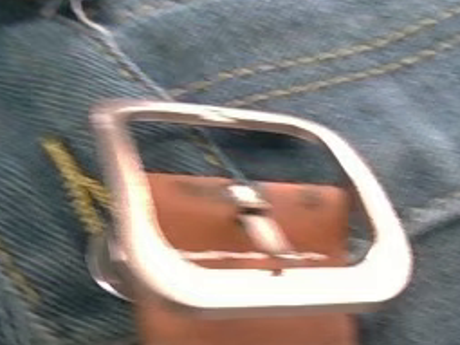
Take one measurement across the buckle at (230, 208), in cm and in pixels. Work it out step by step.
Actual size ≈ 4.4 cm
Edge pixels: (112, 208), (392, 208)
Size in pixels = 392 - 112 = 280 px
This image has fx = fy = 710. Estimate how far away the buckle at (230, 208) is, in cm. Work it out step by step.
Depth = focal length · actual size / size in pixels = 710 · 4.4 / 280 = 11.2 cm
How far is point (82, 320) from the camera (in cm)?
10.9
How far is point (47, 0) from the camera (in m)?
0.133
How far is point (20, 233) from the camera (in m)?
0.113
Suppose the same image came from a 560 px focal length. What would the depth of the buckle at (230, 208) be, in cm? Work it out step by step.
Depth = focal length · actual size / size in pixels = 560 · 4.4 / 280 = 8.8 cm
